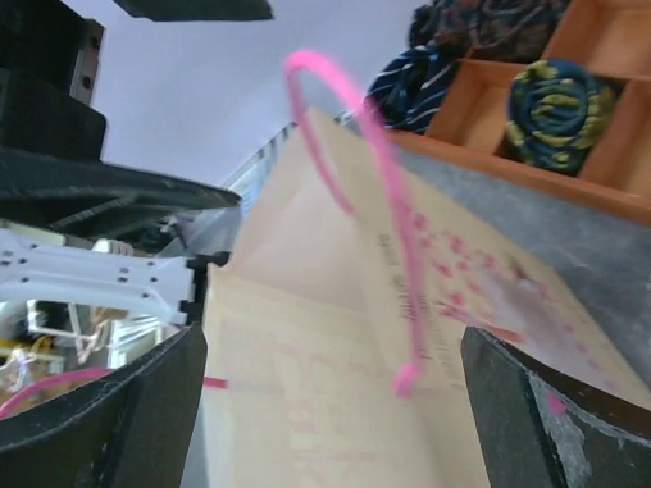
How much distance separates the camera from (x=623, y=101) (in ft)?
1.198

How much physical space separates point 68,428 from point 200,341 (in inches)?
2.72

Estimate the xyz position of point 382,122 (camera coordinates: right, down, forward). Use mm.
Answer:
(61, -129, 541)

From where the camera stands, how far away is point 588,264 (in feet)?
1.278

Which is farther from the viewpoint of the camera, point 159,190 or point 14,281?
point 14,281

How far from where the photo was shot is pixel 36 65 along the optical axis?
223 mm

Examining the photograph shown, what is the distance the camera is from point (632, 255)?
36.8 cm

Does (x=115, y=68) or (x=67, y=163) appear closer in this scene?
(x=67, y=163)

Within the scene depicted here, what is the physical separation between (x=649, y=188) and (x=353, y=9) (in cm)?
42.2

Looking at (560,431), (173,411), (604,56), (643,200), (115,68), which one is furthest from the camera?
(115,68)

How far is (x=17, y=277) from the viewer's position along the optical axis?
47.6 cm

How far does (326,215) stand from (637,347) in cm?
25.0

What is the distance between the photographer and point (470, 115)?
521 millimetres

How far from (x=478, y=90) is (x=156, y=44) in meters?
0.403

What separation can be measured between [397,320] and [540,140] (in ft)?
0.904

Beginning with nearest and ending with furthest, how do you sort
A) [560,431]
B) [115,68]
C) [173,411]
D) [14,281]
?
[560,431] → [173,411] → [14,281] → [115,68]

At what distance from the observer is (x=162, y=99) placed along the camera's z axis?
2.372ft

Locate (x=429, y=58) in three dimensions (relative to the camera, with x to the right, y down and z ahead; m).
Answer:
(0.101, -0.179, 0.489)

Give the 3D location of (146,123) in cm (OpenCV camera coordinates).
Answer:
(-26.3, -17.7, 75.6)

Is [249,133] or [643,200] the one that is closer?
[643,200]

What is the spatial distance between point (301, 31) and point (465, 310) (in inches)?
20.93

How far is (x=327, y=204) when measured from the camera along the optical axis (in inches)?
10.58

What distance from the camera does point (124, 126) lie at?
0.755 m
